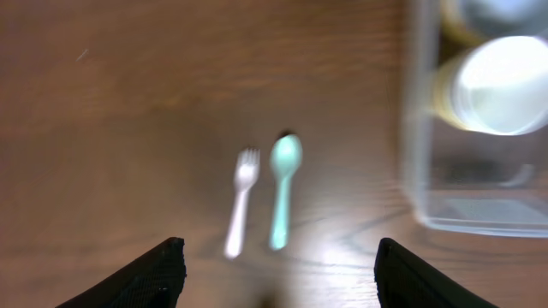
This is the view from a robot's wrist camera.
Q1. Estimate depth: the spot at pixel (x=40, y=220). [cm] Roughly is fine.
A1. 44 cm

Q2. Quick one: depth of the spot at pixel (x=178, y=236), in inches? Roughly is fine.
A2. 16 in

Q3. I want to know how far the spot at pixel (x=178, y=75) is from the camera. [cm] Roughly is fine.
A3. 38 cm

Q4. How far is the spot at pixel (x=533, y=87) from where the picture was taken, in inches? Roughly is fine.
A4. 9 in

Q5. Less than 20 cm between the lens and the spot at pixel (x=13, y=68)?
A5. No

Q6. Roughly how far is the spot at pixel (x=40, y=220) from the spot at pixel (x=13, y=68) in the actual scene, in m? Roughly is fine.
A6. 0.24 m

